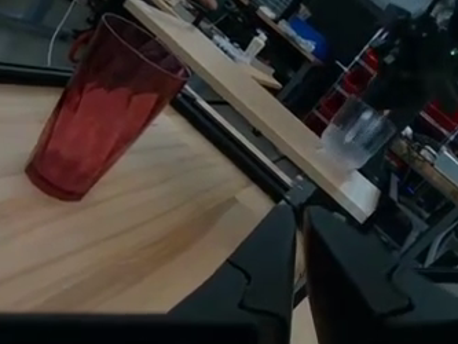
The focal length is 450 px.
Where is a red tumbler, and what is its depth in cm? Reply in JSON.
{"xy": [129, 77], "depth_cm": 36.3}
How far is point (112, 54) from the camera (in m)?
0.357
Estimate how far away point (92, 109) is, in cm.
37.7
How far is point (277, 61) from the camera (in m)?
4.514
